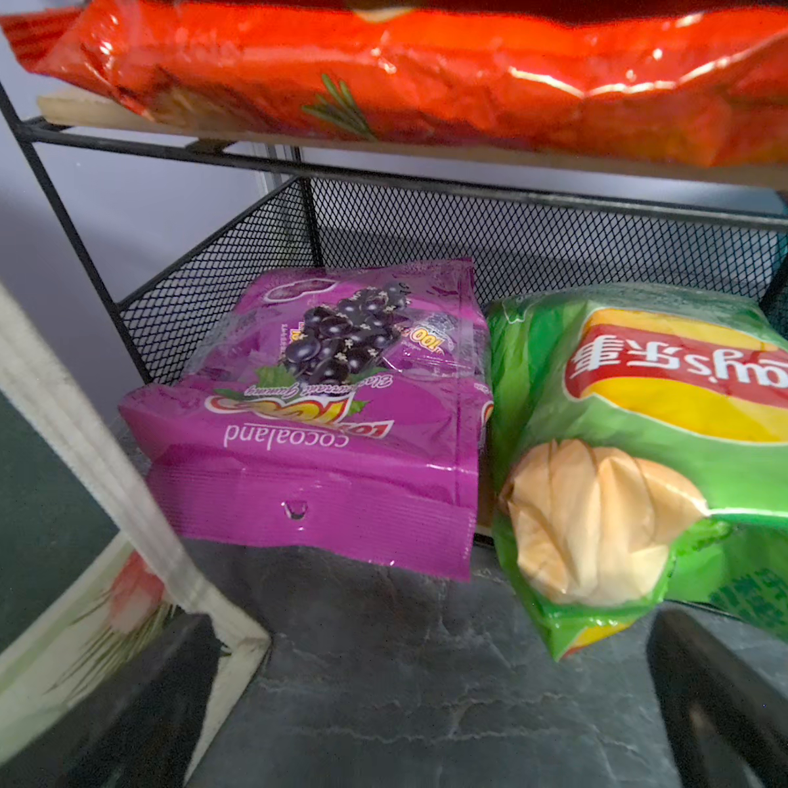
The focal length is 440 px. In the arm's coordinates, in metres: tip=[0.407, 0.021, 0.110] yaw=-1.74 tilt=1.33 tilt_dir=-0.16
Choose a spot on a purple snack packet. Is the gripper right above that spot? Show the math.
Purple snack packet: pixel (324, 422)
Spot straight below the gripper: (419, 762)
Gap right in the image: about -0.035 m
Gap up in the image: about 0.080 m
Image right, in the arm's axes = (cos(yaw), sin(yaw)) = (cos(-1.74), sin(-1.74)) = (-0.168, -0.986)
Image up, in the arm's axes = (-sin(yaw), cos(yaw)) = (0.986, -0.168)
Move = gap right * image right + gap up * image up = -0.035 * (-0.168, -0.986) + 0.080 * (0.986, -0.168) = (0.085, 0.021) m
New position = tip + move = (0.407, 0.021) + (0.085, 0.021) = (0.492, 0.042) m
Distance to move = sqrt(0.085^2 + 0.021^2) = 0.088 m
Lined up (within 0.02 m)? 0.088 >= 0.02, so no
